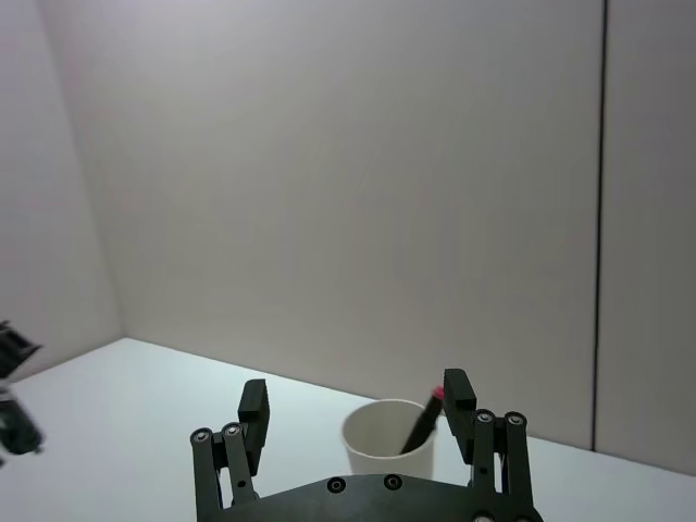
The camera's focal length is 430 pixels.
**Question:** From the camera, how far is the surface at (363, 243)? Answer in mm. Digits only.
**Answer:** 570

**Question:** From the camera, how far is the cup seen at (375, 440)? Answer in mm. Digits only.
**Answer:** 420

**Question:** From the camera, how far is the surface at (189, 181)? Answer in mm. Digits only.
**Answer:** 716

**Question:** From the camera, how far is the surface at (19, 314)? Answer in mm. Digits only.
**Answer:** 816

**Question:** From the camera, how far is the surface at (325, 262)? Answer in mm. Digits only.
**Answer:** 612

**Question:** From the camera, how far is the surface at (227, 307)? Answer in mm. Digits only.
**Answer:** 757

